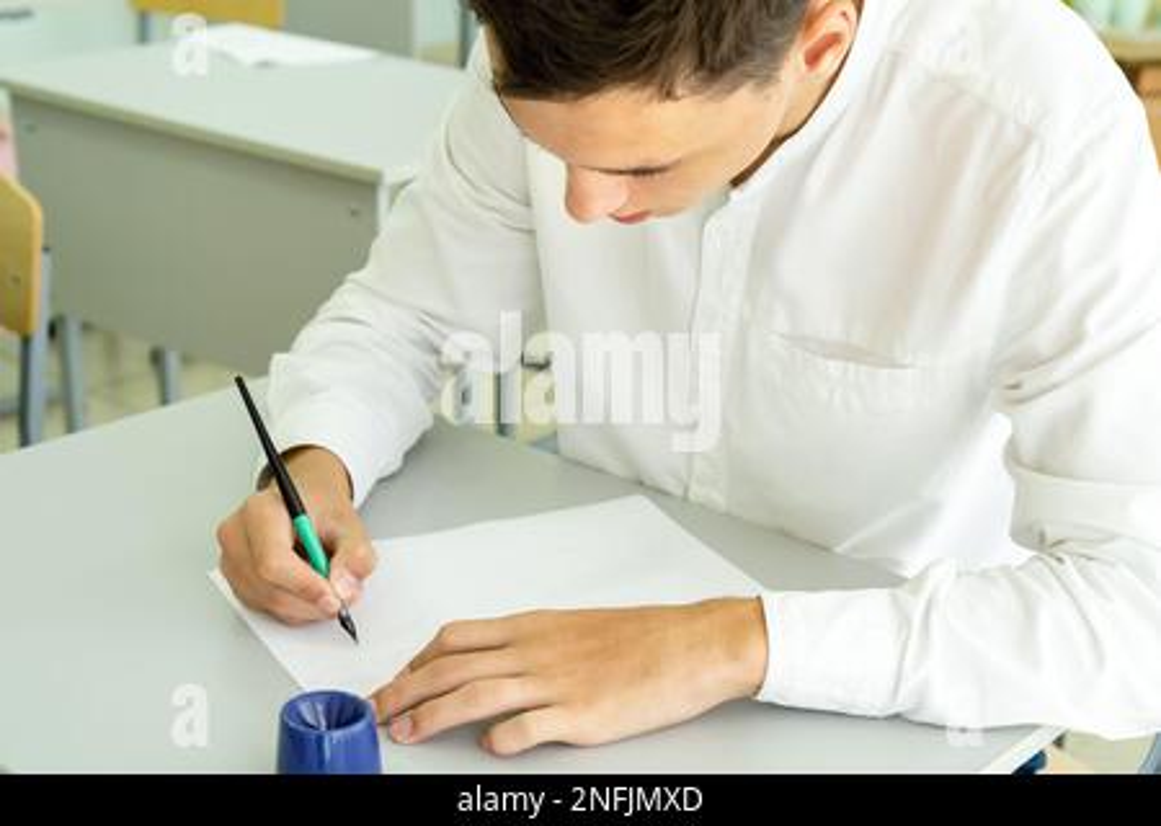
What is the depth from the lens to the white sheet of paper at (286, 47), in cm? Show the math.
Edges: (199, 32), (369, 59)
True size across the line of sight ≈ 31.9 cm
Size in pixels = sqrt((369 - 199)^2 + (59 - 32)^2) = 172 px
Focal length ≈ 1650 px
Depth = focal length * true size / size in pixels = 1650 * 31.9 / 172 = 306.0 cm
